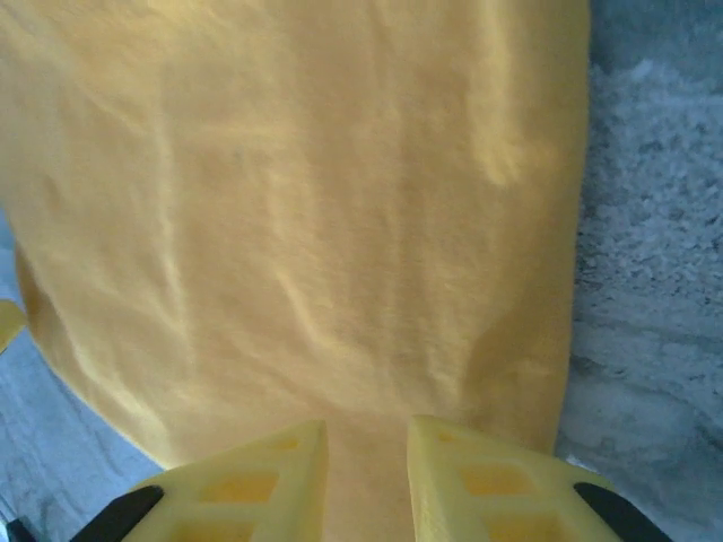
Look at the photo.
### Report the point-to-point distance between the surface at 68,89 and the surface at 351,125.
Just about 15.2 cm.

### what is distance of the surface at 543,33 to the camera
The depth is 7.6 cm.

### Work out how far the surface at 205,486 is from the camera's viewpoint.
The camera is 6.6 cm from the surface at 205,486.

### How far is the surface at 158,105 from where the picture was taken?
Estimated at 14.5 cm.

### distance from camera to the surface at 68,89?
Roughly 18.3 cm from the viewpoint.

